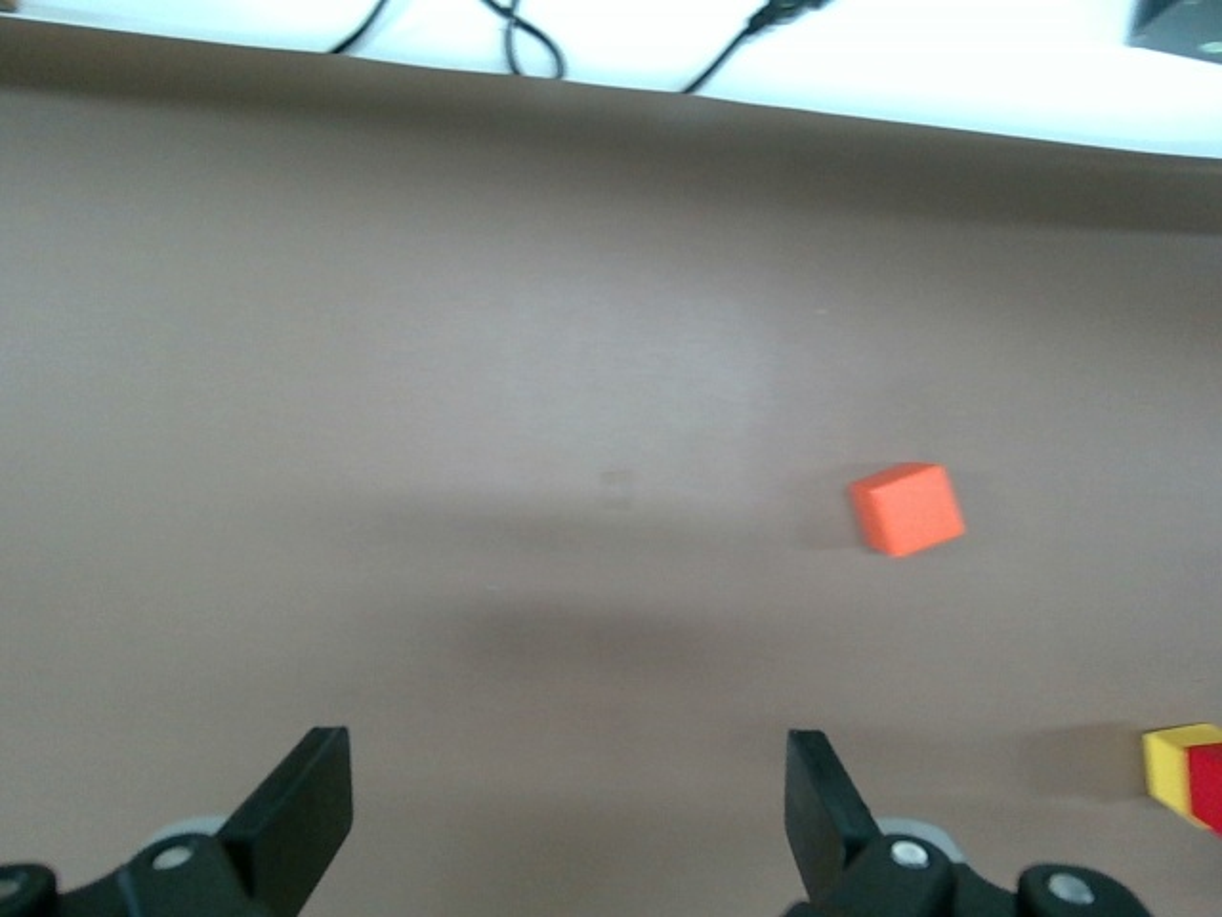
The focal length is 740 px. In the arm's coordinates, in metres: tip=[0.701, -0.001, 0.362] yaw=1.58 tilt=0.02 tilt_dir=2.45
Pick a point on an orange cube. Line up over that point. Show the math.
Orange cube: pixel (905, 505)
Going straight down, the gripper lands at: (598, 514)
Offset right in the image ≈ 0.205 m
Offset up in the image ≈ 0.007 m
Image right, in the arm's axes = (cos(yaw), sin(yaw)) = (cos(1.58), sin(1.58)) = (-0.009, 1.000)
Image up, in the arm's axes = (-sin(yaw), cos(yaw)) = (-1.000, -0.009)
Move = offset right × image right + offset up × image up = 0.205 × (-0.009, 1.000) + 0.007 × (-1.000, -0.009) = (-0.009, 0.205) m
Goal = tip + move = (0.701, -0.001) + (-0.009, 0.205) = (0.692, 0.204) m
Distance to move = √((-0.009)² + 0.205²) = 0.205 m
Lined up before moving (within 0.02 m)? 0.205 ≥ 0.02, so no
